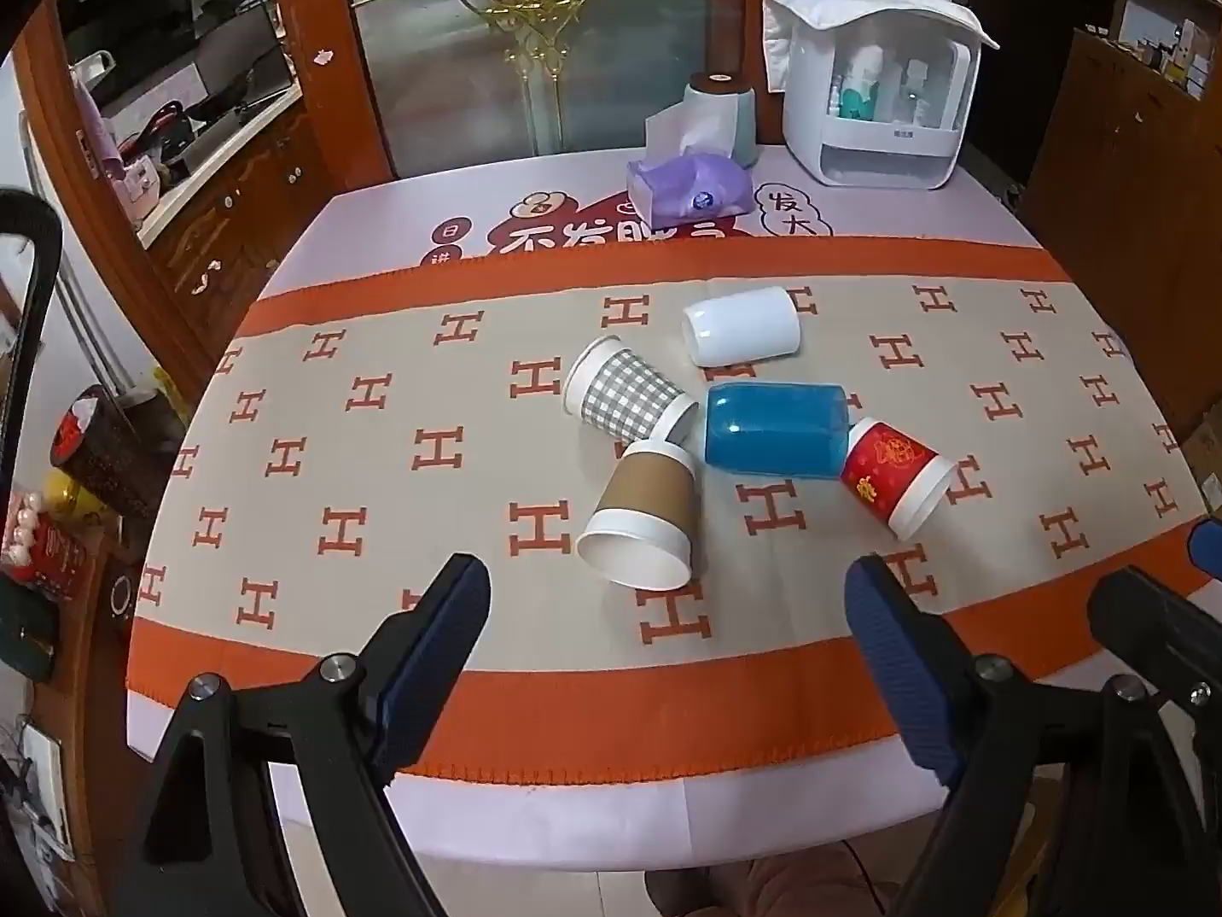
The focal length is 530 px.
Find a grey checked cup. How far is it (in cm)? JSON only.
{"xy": [627, 393], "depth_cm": 38.1}
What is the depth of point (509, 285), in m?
0.55
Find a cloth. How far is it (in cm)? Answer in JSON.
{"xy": [340, 474], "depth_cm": 40.0}
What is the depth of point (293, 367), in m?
0.48
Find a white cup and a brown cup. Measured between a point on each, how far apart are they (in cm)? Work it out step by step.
White cup: at (742, 325), depth ≈ 44.2 cm
Brown cup: at (645, 508), depth ≈ 31.9 cm
Gap across the image ≈ 15.4 cm
Depth gap = 44.2 - 31.9 = 12.3 cm
Distance = sqrt(gap across the image^2 + depth gap^2) = sqrt(15.4^2 + 12.3^2) = 19.7 cm
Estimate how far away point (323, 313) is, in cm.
53.5
